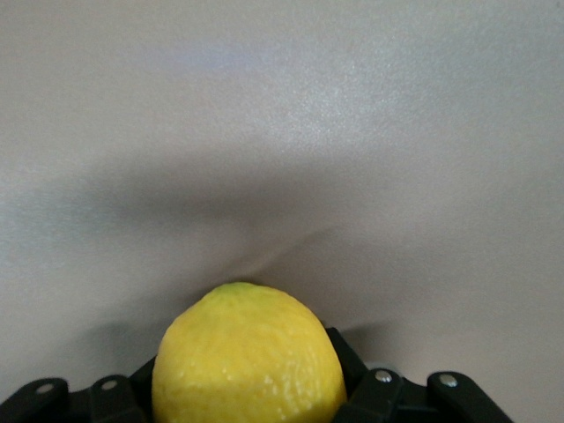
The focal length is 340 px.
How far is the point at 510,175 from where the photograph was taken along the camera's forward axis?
146 millimetres

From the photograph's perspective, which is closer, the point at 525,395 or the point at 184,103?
the point at 184,103

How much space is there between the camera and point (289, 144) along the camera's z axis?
0.466ft

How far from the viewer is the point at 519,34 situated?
0.137m

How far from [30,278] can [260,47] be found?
0.141m

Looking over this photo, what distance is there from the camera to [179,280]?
151 mm

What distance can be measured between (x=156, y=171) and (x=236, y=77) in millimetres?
51

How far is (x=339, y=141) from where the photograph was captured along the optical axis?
0.142m

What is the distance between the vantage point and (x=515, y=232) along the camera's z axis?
15.1 cm

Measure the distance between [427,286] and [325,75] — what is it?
4.05 inches

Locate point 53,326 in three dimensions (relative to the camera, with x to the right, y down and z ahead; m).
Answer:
(-0.105, 0.052, 0.153)

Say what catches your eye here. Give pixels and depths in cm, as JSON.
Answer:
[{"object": "lemon", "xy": [248, 356], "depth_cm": 10.6}]

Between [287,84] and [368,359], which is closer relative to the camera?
[287,84]

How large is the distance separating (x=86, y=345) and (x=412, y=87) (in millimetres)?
183

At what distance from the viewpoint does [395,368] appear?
0.526 feet

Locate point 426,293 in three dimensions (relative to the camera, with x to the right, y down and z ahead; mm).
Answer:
(65, 37, 154)

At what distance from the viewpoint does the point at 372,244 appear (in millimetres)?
150
